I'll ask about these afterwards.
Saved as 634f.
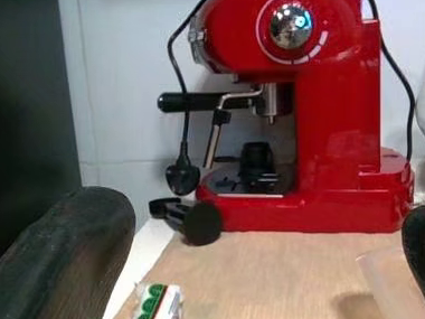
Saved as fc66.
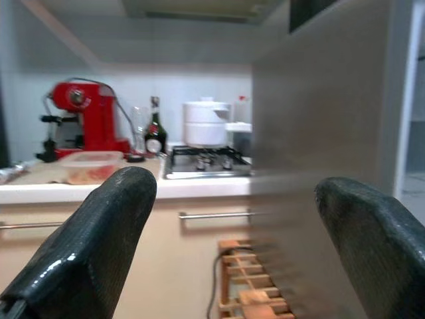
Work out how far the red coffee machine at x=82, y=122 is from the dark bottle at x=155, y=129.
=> 266 mm
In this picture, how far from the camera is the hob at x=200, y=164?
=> 830 mm
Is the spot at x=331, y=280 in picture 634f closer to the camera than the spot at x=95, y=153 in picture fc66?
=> yes
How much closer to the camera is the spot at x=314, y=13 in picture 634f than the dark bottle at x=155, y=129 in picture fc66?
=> 614 mm
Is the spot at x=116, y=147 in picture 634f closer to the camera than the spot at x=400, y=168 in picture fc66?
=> no
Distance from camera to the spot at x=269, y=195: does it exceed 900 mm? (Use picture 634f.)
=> no
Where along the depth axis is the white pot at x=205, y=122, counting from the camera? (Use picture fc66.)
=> 985 mm
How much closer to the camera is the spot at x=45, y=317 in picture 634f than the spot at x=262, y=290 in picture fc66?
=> 472 mm
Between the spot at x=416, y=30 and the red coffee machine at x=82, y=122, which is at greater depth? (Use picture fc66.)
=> the red coffee machine at x=82, y=122
